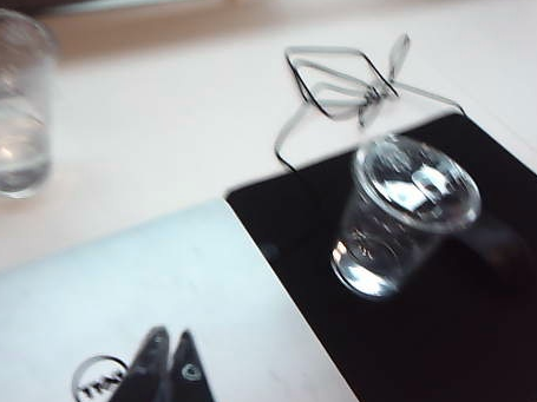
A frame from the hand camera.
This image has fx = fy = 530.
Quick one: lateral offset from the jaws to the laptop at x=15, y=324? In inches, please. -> Maybe 5.7 in left.
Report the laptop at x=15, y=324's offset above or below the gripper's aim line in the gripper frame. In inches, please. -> The gripper should go 9.2 in down.
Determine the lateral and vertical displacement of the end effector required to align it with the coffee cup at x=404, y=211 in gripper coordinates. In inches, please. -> Go 5.4 in right and 6.2 in down.
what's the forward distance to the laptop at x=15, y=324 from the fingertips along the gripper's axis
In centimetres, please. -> Around 21.2 cm to go.
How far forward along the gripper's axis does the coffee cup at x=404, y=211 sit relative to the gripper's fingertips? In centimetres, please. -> Around 25.0 cm to go.
